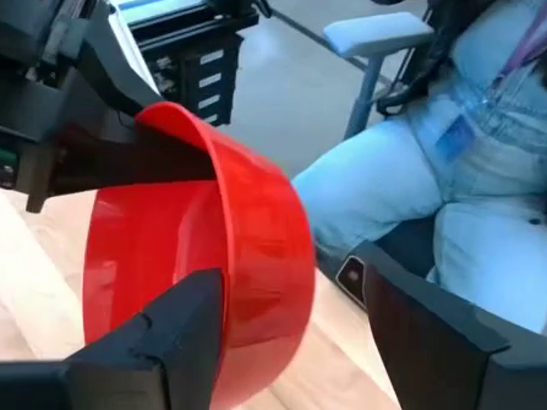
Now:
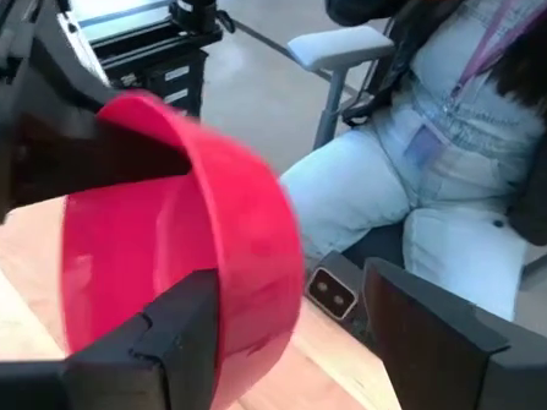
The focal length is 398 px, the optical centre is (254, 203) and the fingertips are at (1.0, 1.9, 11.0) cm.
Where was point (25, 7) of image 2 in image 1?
[74, 4]
